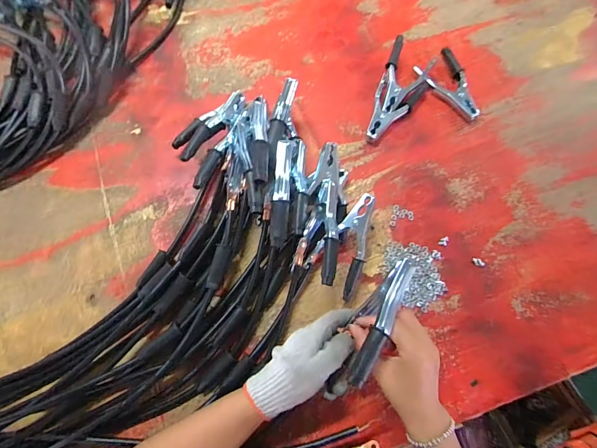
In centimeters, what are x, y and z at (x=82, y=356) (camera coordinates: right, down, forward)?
(-28.9, 17.7, 45.9)

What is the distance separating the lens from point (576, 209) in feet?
1.806

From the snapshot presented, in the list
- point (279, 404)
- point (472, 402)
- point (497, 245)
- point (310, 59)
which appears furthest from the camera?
point (310, 59)

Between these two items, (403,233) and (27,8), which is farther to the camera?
(27,8)

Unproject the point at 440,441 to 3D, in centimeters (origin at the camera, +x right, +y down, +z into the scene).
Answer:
(14.7, 22.4, 35.4)

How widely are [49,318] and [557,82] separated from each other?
94.6 cm

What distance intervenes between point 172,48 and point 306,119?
0.300 meters

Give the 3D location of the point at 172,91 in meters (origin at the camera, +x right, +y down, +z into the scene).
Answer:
(-0.228, -0.239, 0.619)

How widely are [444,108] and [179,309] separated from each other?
0.548 metres

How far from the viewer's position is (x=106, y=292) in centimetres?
49.6

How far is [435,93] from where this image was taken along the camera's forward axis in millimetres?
619

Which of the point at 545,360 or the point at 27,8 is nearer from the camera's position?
the point at 545,360

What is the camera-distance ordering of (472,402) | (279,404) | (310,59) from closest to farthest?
(279,404)
(472,402)
(310,59)

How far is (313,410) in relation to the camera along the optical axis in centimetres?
44.7

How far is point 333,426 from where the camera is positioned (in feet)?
1.468

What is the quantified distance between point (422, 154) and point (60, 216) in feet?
1.958

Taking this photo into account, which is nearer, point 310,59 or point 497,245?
point 497,245

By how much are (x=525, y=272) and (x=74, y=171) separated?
729mm

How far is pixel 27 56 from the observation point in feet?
1.968

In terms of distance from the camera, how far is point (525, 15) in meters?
0.700

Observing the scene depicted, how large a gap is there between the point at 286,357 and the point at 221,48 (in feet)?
1.872

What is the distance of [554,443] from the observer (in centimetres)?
68.7

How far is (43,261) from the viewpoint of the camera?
0.509 m
